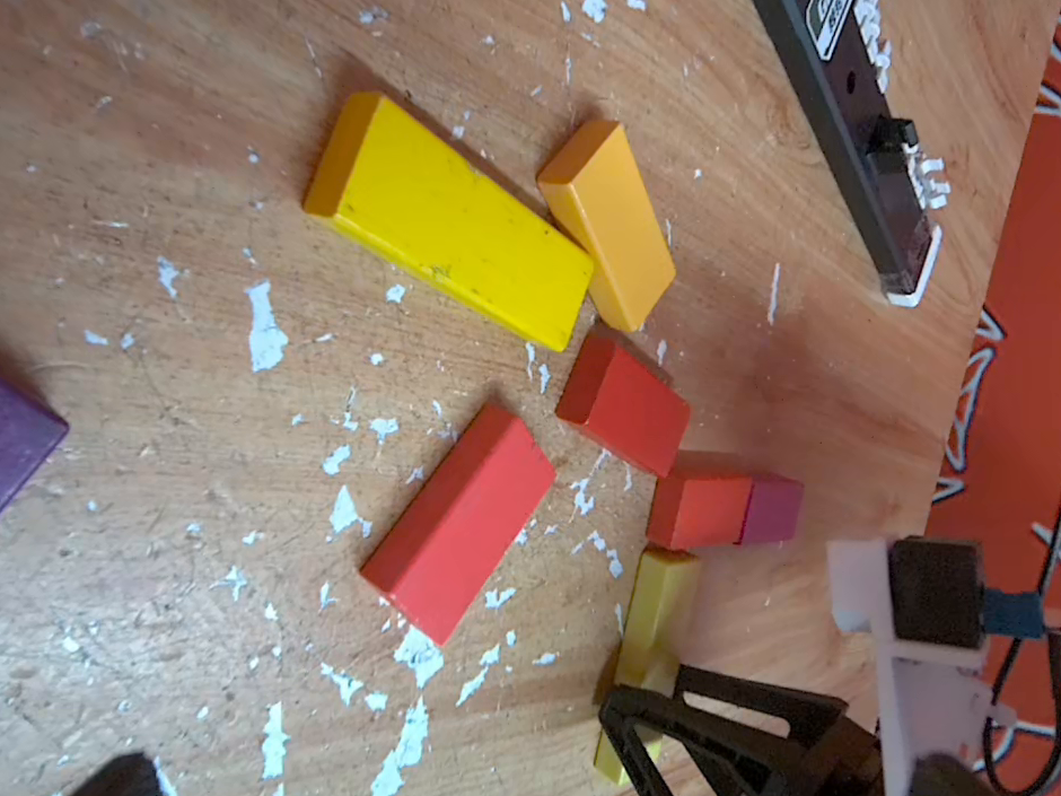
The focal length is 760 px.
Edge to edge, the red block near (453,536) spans 0.032 m.
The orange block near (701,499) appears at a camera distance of 0.316 m.
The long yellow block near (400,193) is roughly 0.030 m across.
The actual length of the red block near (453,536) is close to 0.060 m.
